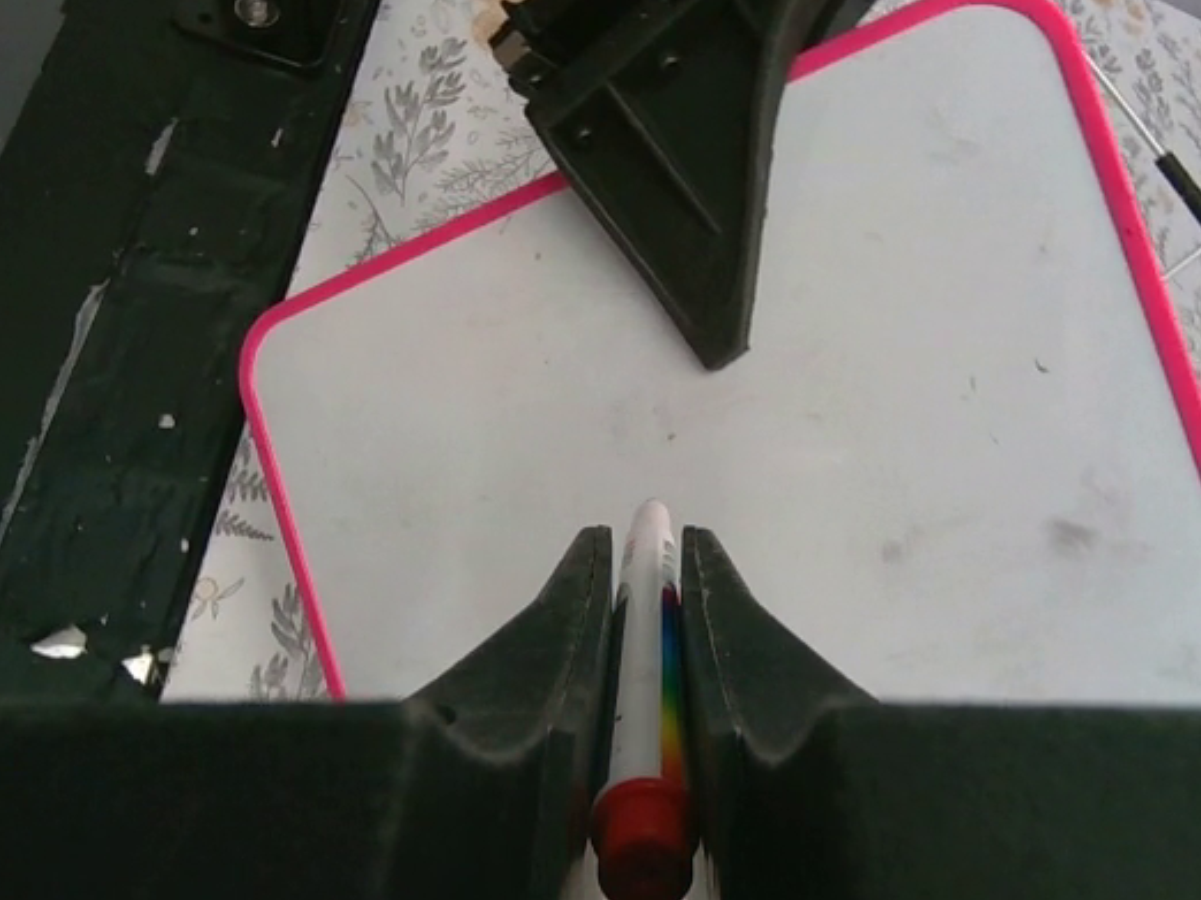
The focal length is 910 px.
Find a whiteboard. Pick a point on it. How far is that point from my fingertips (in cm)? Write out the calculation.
Where the fingertips would meet: at (650, 548), depth: about 14.9 cm
Whiteboard: at (951, 466), depth: about 23.2 cm
Forward = object depth - fingertip depth = 23.2 - 14.9 = 8.3 cm
Right of the fingertips: about 7.6 cm
Down from the fingertips: about -1.0 cm
Distance = sqrt(forward^2 + right^2 + down^2) = sqrt(8.3^2 + 7.6^2 + (-1.0)^2) = 11.3 cm
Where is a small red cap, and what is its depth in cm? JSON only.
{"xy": [640, 818], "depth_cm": 8.1}
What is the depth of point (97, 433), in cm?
35.2
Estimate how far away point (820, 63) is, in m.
0.234
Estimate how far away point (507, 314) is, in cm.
27.0
